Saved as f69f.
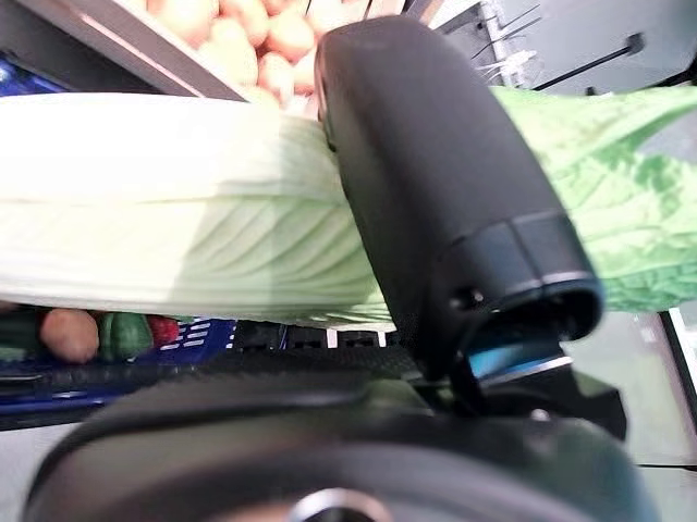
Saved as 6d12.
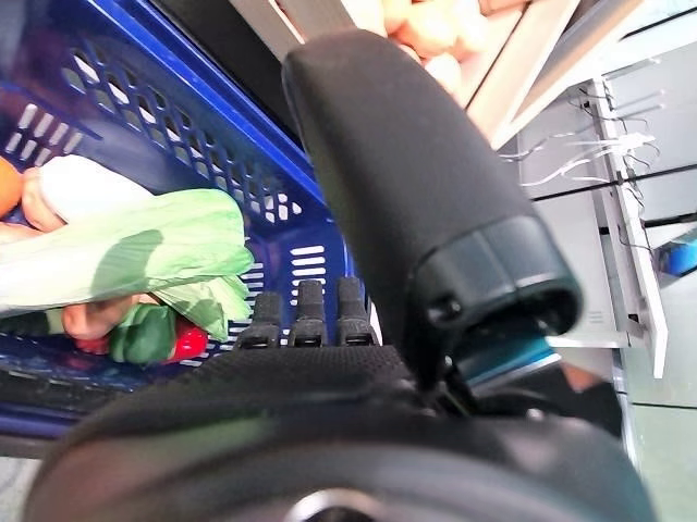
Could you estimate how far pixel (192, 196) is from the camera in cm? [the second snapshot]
37.6 centimetres
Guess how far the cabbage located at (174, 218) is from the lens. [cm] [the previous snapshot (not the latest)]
10.0 centimetres
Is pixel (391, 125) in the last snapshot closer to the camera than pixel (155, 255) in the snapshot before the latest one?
Yep
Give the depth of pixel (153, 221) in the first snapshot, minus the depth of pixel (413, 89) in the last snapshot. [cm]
3.3 centimetres
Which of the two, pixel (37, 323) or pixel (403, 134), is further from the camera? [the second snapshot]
Pixel (37, 323)
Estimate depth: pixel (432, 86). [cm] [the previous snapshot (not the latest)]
6.7 centimetres
